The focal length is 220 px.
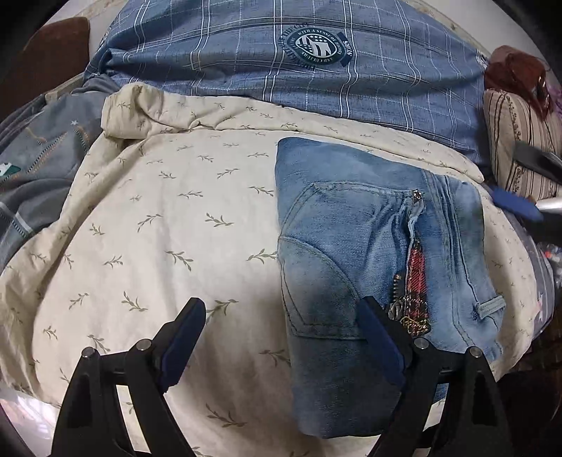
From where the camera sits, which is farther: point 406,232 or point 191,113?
point 191,113

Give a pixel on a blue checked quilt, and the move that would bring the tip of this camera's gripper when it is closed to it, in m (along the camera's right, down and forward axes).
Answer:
[299,60], offset (0.037, -0.383, 0.176)

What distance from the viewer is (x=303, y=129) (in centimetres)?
32.0

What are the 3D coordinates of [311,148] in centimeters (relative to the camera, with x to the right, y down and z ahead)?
(2.7, -7.9, 17.1)

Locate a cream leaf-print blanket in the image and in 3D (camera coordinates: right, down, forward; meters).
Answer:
(169, 246), at (-0.092, 0.005, 0.162)

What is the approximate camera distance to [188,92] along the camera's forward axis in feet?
1.09

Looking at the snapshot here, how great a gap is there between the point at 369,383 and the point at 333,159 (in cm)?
15.8

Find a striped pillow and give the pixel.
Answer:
(502, 129)

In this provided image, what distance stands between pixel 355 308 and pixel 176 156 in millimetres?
275

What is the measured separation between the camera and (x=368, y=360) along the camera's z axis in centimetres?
9.7

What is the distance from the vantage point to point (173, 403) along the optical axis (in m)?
0.10

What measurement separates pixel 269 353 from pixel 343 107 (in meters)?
0.44

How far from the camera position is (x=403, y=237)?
0.407 ft

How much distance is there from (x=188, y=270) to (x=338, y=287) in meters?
0.11

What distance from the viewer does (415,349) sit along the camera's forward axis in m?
0.06

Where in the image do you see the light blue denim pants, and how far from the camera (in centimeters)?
(369, 253), 11.8 centimeters

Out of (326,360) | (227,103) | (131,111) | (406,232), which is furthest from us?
(227,103)

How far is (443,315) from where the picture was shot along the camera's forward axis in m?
0.10

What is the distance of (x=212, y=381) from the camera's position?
0.11m

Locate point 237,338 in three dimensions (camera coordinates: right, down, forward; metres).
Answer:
(-0.028, 0.063, 0.128)

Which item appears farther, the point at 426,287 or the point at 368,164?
the point at 368,164

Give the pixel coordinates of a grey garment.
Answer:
(39, 165)
